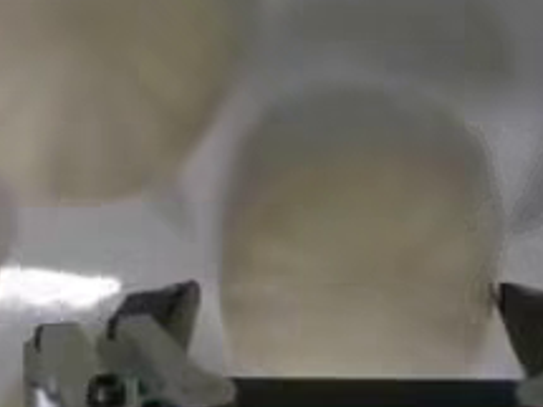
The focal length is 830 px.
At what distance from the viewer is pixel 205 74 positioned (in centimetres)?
23.8

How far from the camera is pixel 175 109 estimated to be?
237 mm

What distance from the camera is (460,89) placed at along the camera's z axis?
0.794 feet

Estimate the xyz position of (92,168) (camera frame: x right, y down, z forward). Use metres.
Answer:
(-0.050, -0.011, 0.237)

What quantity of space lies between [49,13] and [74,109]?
0.027 metres

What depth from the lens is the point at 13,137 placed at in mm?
235

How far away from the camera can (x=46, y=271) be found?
0.250 m

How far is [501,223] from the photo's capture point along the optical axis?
0.807ft

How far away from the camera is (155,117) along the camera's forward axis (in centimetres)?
23.6

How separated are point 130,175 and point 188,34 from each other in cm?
4.4

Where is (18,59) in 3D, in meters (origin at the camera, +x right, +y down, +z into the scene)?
(-0.070, -0.040, 0.230)

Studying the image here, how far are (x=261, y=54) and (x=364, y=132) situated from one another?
0.038 metres

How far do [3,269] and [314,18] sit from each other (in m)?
0.117

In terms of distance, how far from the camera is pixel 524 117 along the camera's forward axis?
240 mm

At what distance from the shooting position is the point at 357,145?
0.832 ft

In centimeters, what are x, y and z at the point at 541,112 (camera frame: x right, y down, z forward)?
(8.0, -2.7, 23.9)
